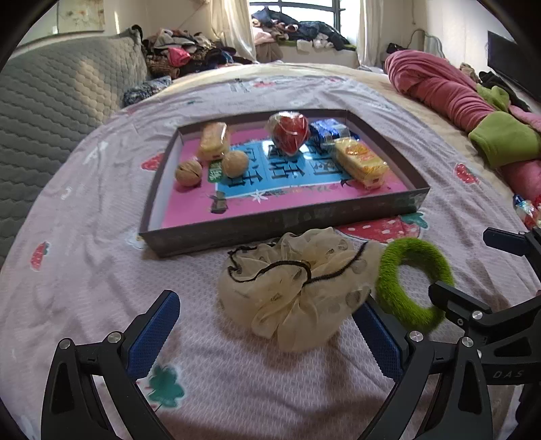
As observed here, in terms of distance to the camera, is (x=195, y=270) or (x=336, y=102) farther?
(x=336, y=102)

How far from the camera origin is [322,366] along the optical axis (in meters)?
0.111

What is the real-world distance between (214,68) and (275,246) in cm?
176.4

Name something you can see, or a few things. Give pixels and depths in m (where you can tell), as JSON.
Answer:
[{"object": "grey quilted headboard", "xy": [51, 101]}, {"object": "shallow box tray", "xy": [271, 226], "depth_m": 0.177}, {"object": "cream chiffon scrunchie", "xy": [298, 291], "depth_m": 0.104}, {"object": "fuzzy green hair ring", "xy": [413, 281]}]

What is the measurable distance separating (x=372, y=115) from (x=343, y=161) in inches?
9.82

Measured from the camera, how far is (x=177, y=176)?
0.224 metres

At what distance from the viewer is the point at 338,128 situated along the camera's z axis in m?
0.265

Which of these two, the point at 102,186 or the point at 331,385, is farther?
the point at 102,186

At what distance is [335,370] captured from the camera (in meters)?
0.108

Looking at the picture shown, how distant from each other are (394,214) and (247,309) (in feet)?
0.587

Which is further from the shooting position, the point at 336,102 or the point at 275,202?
the point at 336,102

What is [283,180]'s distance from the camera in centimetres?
23.2

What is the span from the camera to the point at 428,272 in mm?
137

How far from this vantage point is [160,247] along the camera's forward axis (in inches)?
6.80

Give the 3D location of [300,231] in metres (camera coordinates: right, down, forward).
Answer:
(0.030, -0.001, 0.187)

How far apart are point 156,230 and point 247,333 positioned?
11.0 cm

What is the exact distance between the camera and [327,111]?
0.317 m

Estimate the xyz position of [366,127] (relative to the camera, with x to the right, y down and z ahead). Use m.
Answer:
(0.160, -0.169, 0.279)
